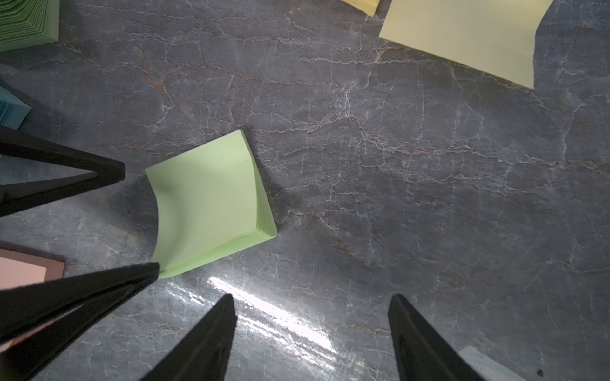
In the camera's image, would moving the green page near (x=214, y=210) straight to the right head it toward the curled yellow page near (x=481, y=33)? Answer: yes
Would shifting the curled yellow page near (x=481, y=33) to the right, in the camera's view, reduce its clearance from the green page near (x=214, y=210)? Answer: no
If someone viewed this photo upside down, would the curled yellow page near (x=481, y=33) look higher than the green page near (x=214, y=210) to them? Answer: no
